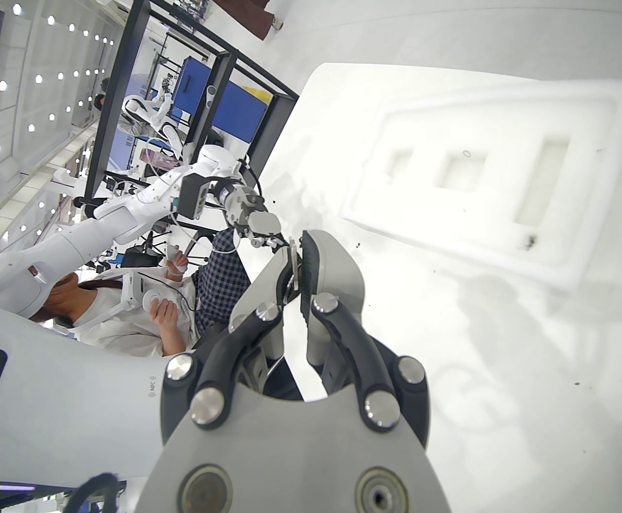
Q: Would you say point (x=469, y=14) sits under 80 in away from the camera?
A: yep
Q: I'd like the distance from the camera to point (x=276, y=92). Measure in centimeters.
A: 119.1 cm
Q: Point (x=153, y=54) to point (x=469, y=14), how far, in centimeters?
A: 515.8 cm
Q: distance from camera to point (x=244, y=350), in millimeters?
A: 71 mm
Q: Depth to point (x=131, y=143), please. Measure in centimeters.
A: 357.2 cm
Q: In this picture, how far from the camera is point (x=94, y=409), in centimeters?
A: 33.0 cm
